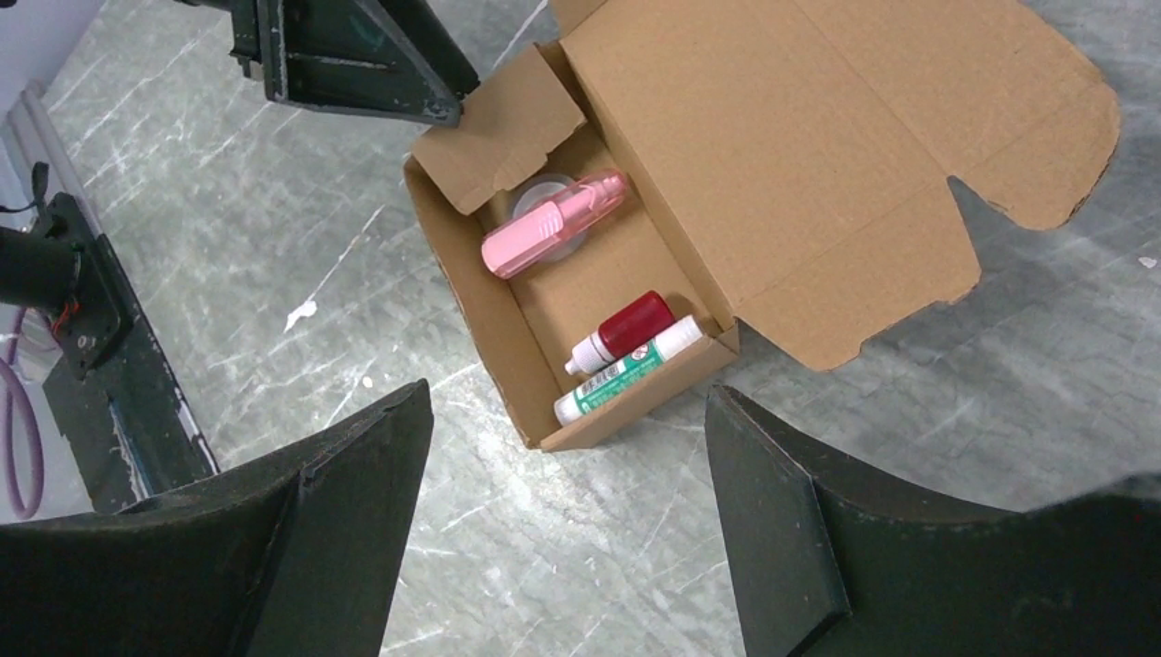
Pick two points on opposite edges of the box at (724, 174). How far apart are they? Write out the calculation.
True span ≈ 27.2 cm
Endpoints: (443, 265), (1084, 58)
Span in the image = √((1084 - 443)² + (265 - 58)²) = 674 px
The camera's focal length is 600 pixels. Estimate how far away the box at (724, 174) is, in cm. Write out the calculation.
Distance = focal length · true span / span in the image = 600 · 27.2 / 674 = 24.2 cm
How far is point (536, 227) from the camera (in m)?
0.311
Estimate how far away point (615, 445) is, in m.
0.299
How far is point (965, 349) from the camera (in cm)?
24.5
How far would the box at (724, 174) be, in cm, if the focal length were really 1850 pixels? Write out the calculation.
Distance = focal length · true span / span in the image = 1850 · 27.2 / 674 = 74.7 cm
